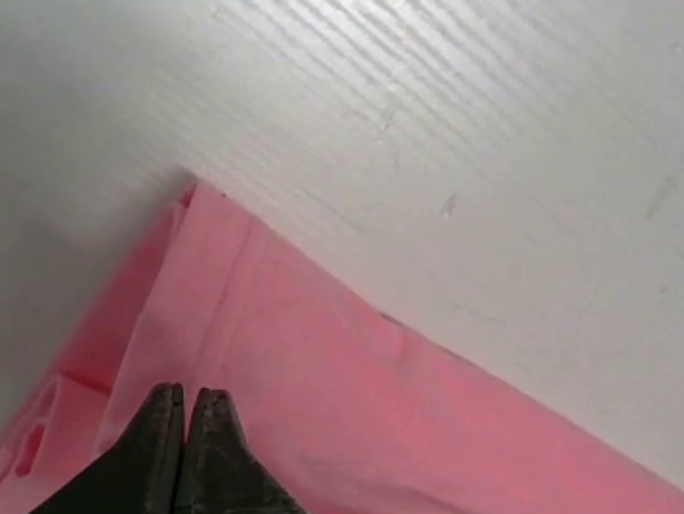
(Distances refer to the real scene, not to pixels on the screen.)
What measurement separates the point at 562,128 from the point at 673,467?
0.136m

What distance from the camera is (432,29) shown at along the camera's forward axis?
206mm

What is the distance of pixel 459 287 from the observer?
0.235 m

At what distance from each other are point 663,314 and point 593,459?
0.055 m

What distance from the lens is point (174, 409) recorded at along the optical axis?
4.85 inches

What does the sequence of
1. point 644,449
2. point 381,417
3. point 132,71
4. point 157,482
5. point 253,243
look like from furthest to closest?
point 644,449 → point 381,417 → point 253,243 → point 132,71 → point 157,482

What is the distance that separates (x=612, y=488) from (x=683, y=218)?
97mm

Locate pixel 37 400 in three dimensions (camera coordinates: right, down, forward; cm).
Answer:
(-9.1, 4.3, 21.1)

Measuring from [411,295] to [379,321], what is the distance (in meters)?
0.013

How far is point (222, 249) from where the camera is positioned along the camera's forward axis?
0.207 m

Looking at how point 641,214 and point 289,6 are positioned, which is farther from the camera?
point 641,214

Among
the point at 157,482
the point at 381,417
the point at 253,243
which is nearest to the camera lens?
the point at 157,482

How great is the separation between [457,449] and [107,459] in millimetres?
170

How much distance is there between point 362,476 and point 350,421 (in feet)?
0.066

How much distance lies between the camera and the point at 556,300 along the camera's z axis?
245 mm

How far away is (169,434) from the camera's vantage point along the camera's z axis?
110mm

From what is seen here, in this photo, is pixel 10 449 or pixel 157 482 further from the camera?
pixel 10 449

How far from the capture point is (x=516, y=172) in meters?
0.226

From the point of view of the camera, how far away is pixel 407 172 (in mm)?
218

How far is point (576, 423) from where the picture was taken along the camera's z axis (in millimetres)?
264

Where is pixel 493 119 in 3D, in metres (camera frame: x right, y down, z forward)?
(0.041, -0.037, 0.219)

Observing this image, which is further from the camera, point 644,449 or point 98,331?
point 644,449

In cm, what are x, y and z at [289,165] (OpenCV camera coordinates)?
(-1.5, -2.5, 20.9)
